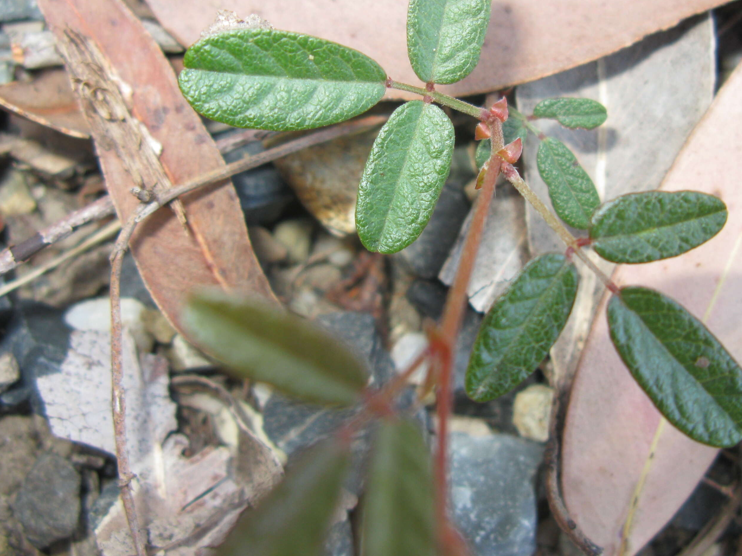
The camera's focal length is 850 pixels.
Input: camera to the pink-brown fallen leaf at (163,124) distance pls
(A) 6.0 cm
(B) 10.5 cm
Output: (B) 10.5 cm
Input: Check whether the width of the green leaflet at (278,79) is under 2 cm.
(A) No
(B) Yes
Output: (B) Yes
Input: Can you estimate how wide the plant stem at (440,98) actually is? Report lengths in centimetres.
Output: 0.1 cm
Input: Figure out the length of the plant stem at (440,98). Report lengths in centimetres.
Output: 1.1 cm
